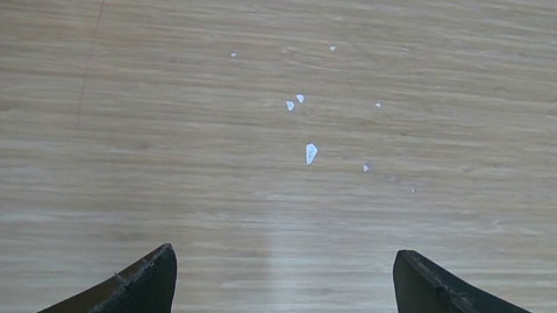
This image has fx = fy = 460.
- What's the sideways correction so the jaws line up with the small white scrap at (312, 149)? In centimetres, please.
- Right 1.6 centimetres.
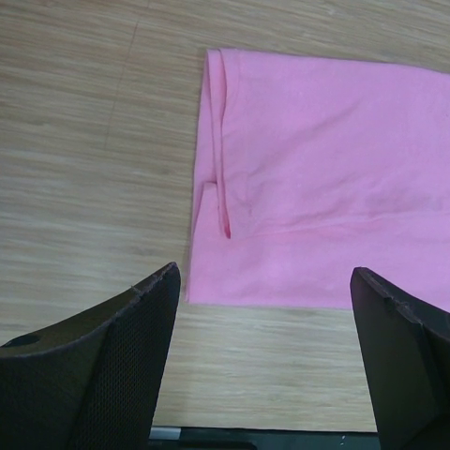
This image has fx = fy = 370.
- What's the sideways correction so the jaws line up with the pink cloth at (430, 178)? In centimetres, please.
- Right 14.8 centimetres.
